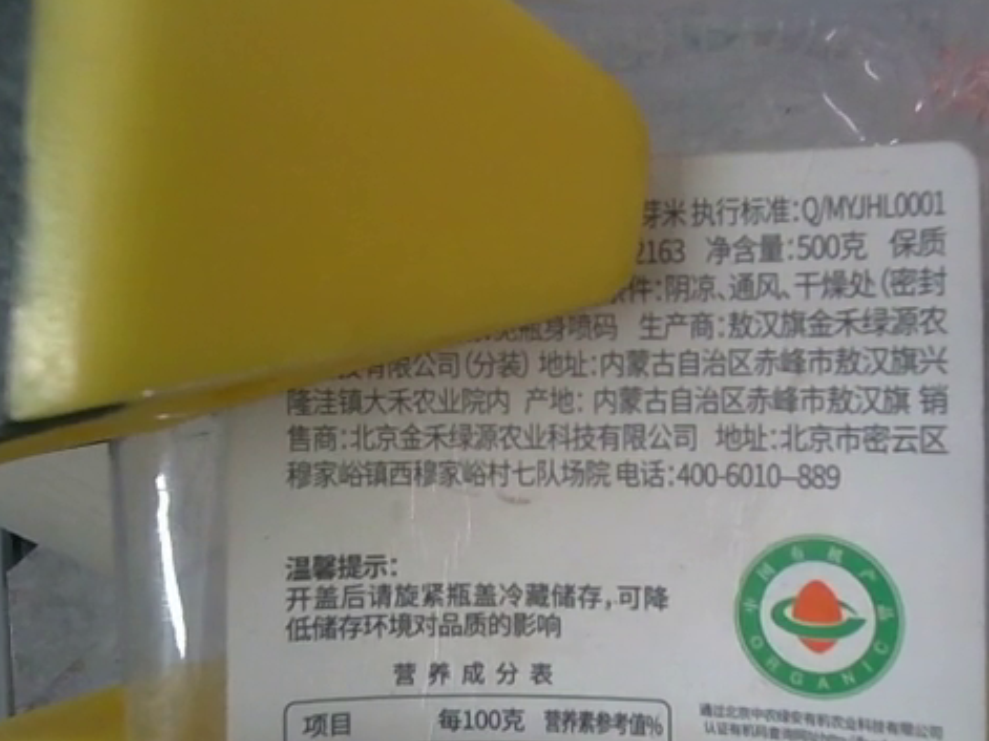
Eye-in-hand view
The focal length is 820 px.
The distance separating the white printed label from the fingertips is 32 millimetres.
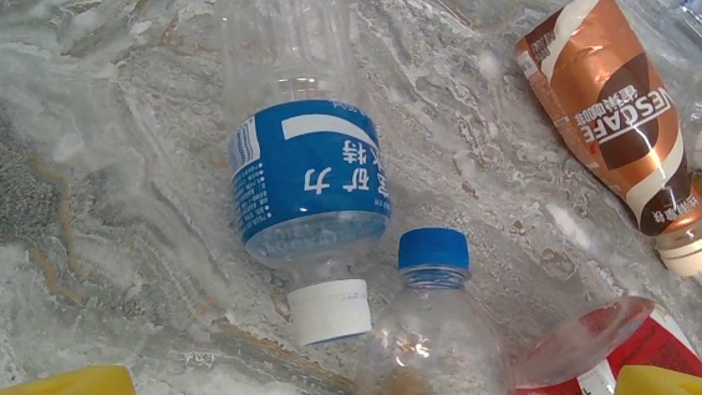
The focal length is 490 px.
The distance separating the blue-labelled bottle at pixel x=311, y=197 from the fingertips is 94 millimetres.
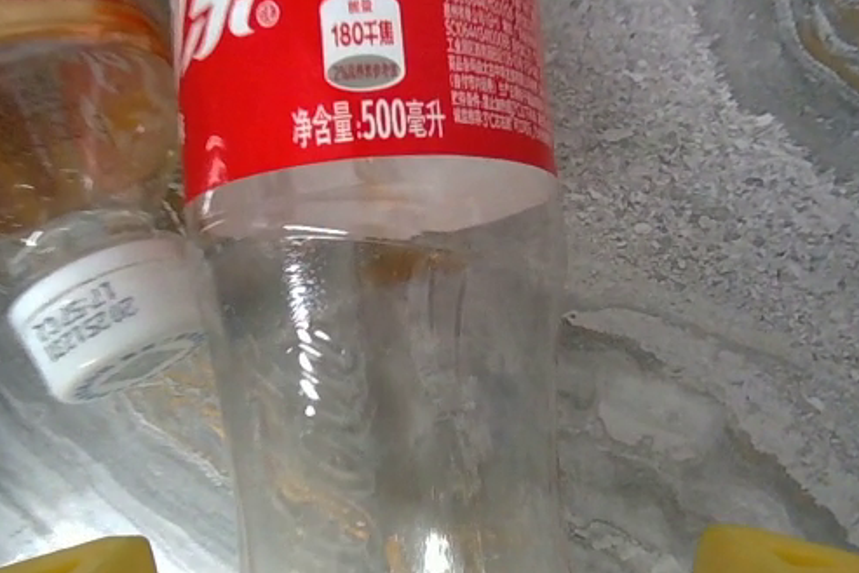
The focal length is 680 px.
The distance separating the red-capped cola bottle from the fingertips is 47 millimetres.
